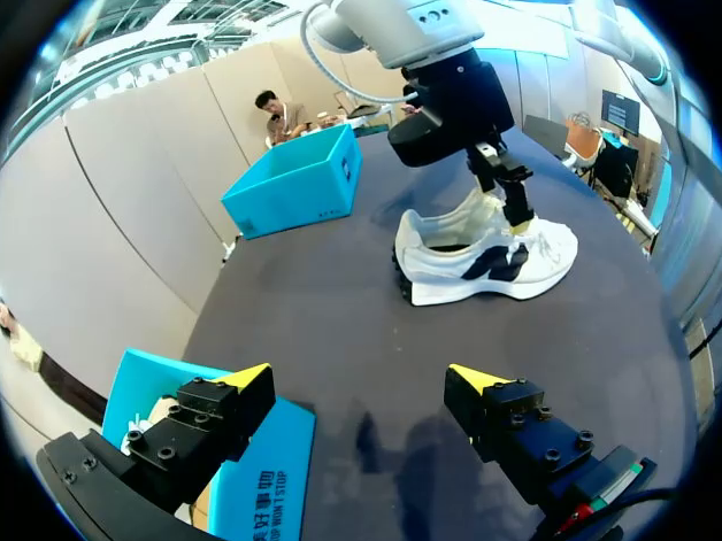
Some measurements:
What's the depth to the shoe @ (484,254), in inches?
10.2in
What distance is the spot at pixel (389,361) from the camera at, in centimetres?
28.7cm
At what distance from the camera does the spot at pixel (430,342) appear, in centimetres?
28.8cm
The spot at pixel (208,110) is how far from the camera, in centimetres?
157.3cm
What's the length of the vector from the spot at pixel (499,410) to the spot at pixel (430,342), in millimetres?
240mm
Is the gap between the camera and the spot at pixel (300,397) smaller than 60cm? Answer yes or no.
yes
